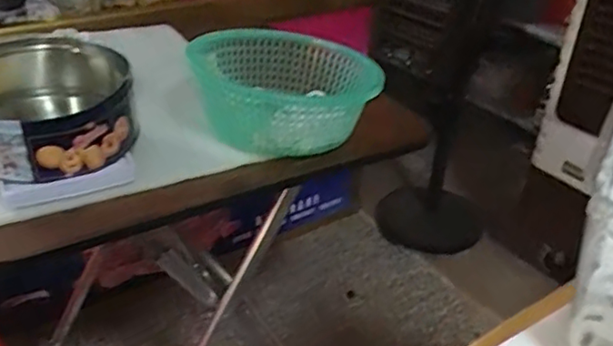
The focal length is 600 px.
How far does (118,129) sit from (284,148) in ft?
0.62

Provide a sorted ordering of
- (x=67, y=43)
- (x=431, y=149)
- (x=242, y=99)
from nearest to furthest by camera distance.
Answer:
1. (x=242, y=99)
2. (x=67, y=43)
3. (x=431, y=149)

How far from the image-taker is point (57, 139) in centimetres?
59.1

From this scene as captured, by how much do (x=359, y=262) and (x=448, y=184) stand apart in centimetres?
34.8

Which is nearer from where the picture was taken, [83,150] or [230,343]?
[83,150]

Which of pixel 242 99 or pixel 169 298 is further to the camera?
pixel 169 298

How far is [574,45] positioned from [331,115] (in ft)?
2.83

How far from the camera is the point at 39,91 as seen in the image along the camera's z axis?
0.74m

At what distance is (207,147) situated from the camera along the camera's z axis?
0.69 m

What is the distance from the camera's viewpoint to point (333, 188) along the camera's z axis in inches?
67.85

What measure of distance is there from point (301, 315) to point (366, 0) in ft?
2.78

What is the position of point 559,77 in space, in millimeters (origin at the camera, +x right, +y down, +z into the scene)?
(575, -216, 1357)

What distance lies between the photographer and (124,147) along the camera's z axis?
0.66 m

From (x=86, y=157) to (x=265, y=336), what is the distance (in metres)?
0.93

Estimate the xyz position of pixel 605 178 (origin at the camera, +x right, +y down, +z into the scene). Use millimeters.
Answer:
(245, 4, 491)

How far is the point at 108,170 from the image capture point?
64.0cm

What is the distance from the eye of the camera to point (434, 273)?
163.1 cm

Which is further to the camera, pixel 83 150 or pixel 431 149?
pixel 431 149

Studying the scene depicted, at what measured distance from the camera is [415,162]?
1.73m

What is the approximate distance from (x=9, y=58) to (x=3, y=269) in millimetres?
681

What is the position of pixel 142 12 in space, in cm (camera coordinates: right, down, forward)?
(-32.3, -31.5, 117.5)

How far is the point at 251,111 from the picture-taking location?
686 millimetres

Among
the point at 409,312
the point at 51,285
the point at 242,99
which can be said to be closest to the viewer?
the point at 242,99
